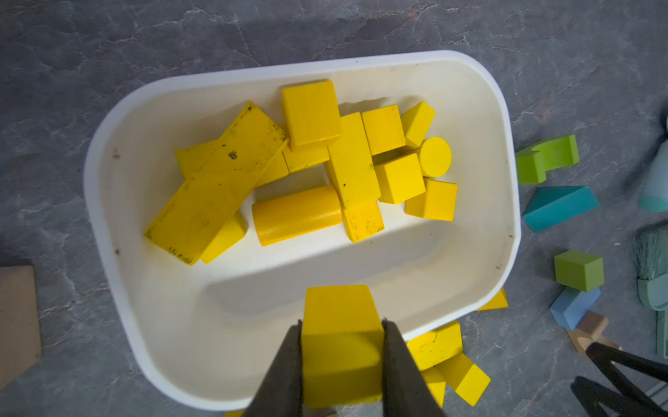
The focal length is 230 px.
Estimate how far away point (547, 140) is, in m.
0.245
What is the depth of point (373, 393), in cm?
8.0
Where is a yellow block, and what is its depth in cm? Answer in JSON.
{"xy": [336, 303], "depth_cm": 9.2}
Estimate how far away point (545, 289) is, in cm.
27.8
